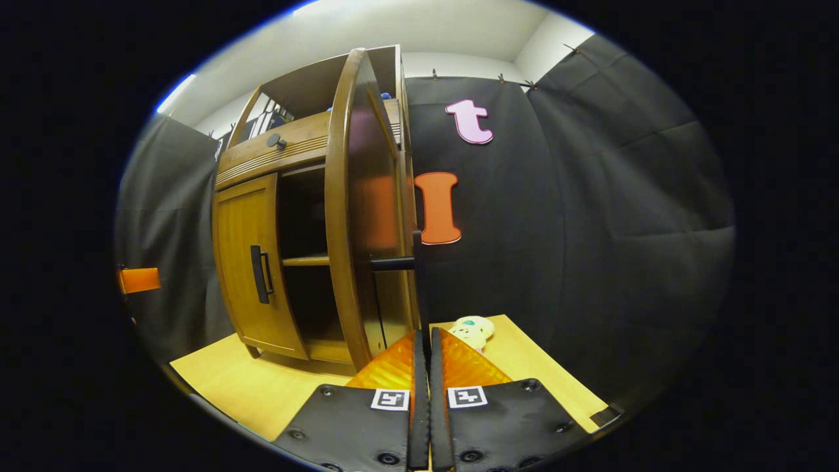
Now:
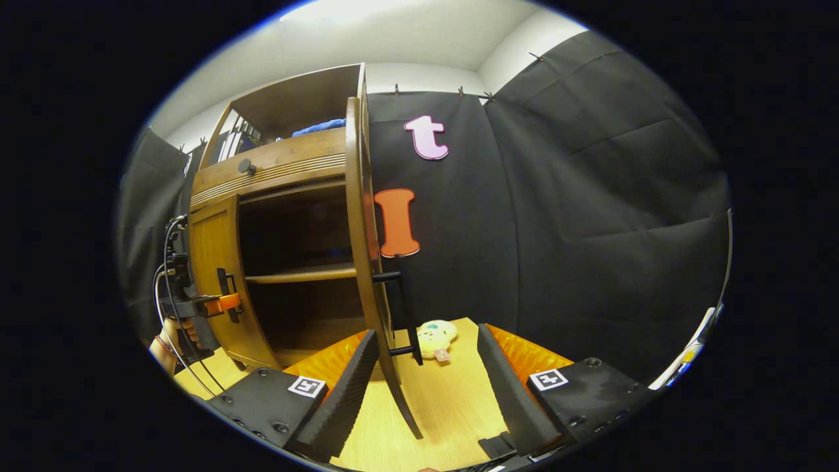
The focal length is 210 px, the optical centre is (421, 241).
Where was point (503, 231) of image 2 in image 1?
[550, 223]
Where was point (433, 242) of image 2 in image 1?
[476, 230]
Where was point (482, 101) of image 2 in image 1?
[524, 89]
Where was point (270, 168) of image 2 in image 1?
[301, 142]
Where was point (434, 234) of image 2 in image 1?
[477, 222]
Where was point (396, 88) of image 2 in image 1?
[433, 73]
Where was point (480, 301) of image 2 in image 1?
[521, 298]
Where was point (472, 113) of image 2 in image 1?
[515, 100]
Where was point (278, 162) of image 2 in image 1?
[310, 136]
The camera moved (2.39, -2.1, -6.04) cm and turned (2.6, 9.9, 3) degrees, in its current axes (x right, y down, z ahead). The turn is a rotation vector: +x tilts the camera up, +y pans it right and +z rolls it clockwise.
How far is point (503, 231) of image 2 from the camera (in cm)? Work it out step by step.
In image 1: (550, 223)
Lens distortion: too large to triangulate
Depth by eye ≈ 98.6 cm
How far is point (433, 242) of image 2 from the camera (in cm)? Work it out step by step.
In image 1: (476, 230)
Lens distortion: small
With the camera's turn undone = (476, 230) rotated by (-2.6, -9.9, -3) degrees = (438, 238)
Parallax in x = 438 − 433 = 5 px, too small to triangulate
Depth by eye ≈ 96.5 cm
